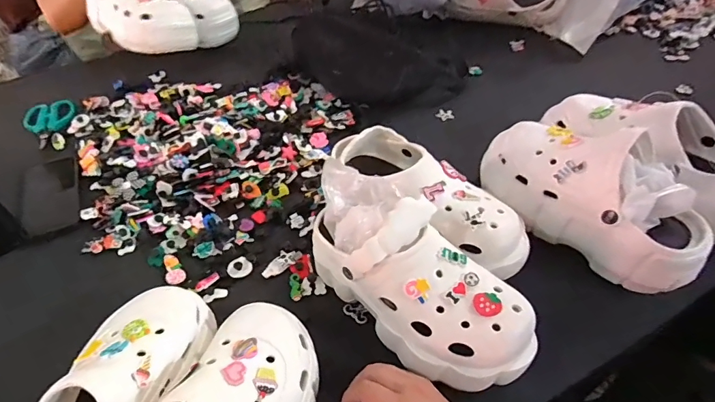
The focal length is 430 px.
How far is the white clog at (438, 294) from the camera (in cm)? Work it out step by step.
Endpoints: (322, 210), (498, 385)
Physical span: about 25.6 cm
Span in pixels = sqrt((498 - 322)^2 + (385 - 210)^2) = 248 px
Depth = focal length * physical span / span in pixels = 430 * 25.6 / 248 = 44.4 cm
